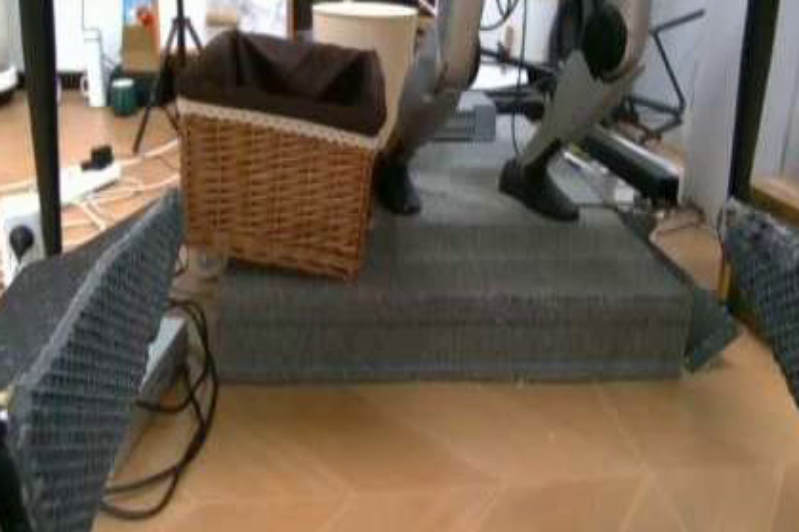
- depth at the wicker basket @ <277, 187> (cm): 96.3
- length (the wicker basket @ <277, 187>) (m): 0.292
